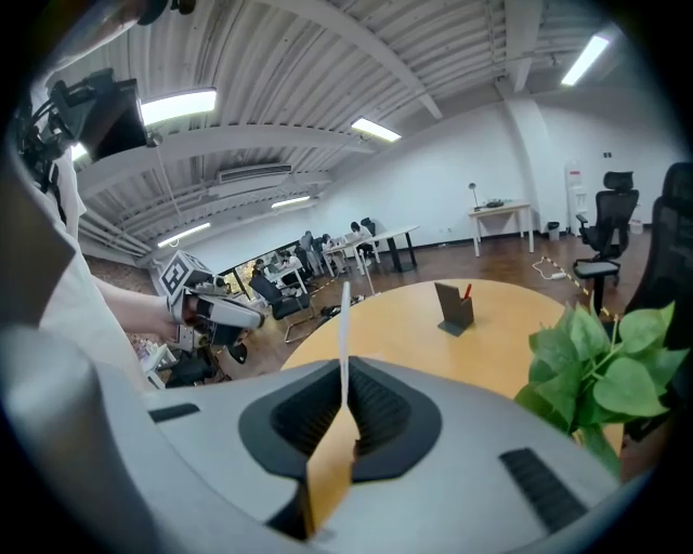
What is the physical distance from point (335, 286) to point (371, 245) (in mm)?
1558

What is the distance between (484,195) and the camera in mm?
2453

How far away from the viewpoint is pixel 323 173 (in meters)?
4.39

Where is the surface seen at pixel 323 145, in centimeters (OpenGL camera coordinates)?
(-41.4, 233.2, -247.6)

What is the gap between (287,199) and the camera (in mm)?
4167

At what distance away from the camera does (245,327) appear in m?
0.23

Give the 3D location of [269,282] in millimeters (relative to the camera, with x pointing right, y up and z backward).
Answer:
(-1118, -123, -2230)

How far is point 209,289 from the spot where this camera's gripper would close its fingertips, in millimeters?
277

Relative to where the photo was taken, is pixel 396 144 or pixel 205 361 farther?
pixel 396 144

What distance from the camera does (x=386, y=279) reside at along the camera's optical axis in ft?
9.91

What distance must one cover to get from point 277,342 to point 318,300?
4.121ft

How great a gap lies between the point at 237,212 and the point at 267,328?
359.6cm

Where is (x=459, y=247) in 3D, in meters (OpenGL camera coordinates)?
(2.410, 0.579, -3.030)

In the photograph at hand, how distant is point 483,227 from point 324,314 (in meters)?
3.60

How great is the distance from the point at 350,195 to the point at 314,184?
159.7 cm

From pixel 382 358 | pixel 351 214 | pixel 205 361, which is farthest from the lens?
pixel 351 214

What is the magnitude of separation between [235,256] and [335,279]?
3.21m

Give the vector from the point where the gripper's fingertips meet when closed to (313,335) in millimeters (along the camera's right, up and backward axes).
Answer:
(-145, -234, -616)

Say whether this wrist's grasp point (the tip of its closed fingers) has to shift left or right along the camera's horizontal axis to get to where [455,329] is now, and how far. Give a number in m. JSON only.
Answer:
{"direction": "right", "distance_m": 0.344}

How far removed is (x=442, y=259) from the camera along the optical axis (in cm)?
287.0

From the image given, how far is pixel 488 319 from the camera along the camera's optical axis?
1.339 feet

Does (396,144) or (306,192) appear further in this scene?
(306,192)

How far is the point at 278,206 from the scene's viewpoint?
15.724ft

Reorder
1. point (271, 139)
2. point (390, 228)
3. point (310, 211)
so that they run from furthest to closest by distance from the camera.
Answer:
point (310, 211), point (390, 228), point (271, 139)

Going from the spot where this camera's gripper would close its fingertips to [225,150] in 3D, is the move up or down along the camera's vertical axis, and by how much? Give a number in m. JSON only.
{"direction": "up", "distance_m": 1.958}

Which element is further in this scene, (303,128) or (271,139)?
(303,128)

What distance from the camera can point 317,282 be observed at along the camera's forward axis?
4.49 meters
